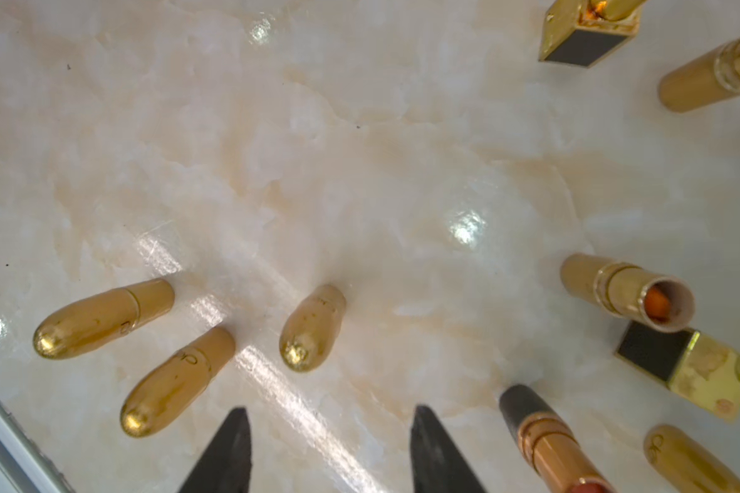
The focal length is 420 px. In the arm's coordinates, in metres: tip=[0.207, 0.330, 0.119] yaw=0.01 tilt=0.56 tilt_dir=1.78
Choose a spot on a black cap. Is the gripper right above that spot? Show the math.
Black cap: pixel (520, 402)
Going straight down, the gripper lands at: (360, 331)
Error right in the image ≈ 0.068 m
Error up in the image ≈ -0.023 m
Image right, in the arm's axes = (cos(yaw), sin(yaw)) = (cos(0.01), sin(0.01)) = (1.000, 0.010)
Image up, in the arm's axes = (-sin(yaw), cos(yaw)) = (-0.010, 1.000)
Move = error right × image right + error up × image up = 0.068 × (1.000, 0.010) + (-0.023) × (-0.010, 1.000) = (0.068, -0.022) m
New position = tip + move = (0.207, 0.330) + (0.068, -0.022) = (0.275, 0.308) m
Length of the move = √(0.068² + (-0.022)²) = 0.071 m
Lined up (within 0.02 m)? 0.071 ≥ 0.02, so no
